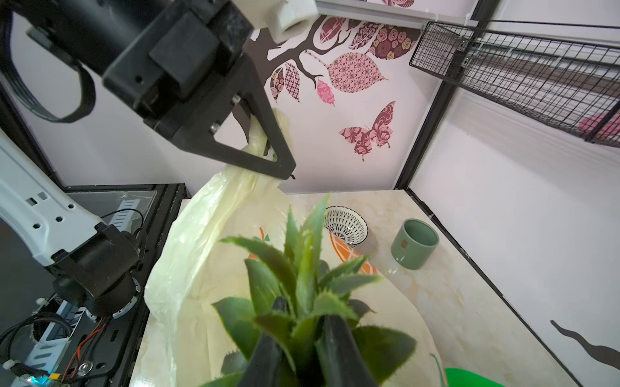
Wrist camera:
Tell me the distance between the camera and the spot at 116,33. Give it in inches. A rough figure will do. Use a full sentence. In this image, the depth of the spot at 116,33 is roughly 4 inches.
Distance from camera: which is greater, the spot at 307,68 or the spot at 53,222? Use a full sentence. In terms of distance to the camera, between the spot at 307,68 and the spot at 53,222 the larger belongs to the spot at 307,68.
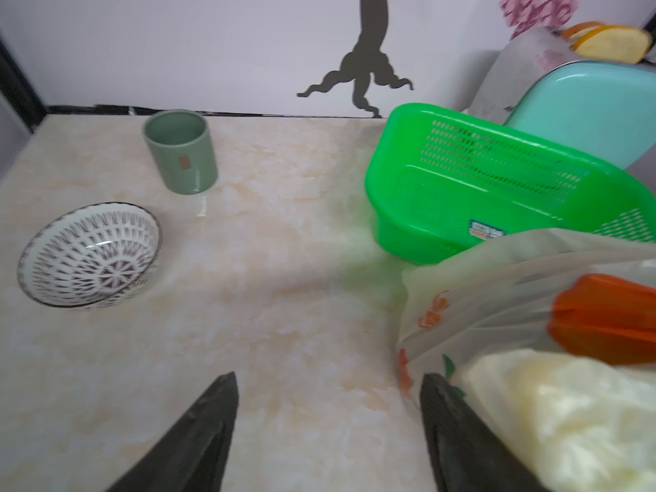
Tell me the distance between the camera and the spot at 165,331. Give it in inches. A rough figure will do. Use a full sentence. In this image, the depth of the spot at 165,331 is roughly 11 inches.
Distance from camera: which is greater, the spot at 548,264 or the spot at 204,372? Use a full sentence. In terms of distance to the camera, between the spot at 548,264 and the spot at 204,372 the larger belongs to the spot at 204,372.
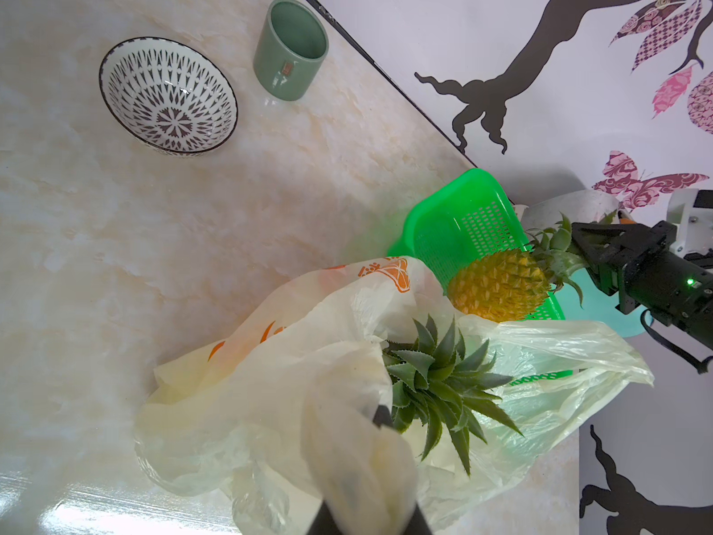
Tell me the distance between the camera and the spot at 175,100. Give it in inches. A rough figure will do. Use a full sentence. In this image, the depth of the spot at 175,100 is roughly 13 inches.
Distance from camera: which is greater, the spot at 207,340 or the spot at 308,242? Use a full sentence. In terms of distance to the camera, between the spot at 207,340 and the spot at 308,242 the larger belongs to the spot at 308,242.
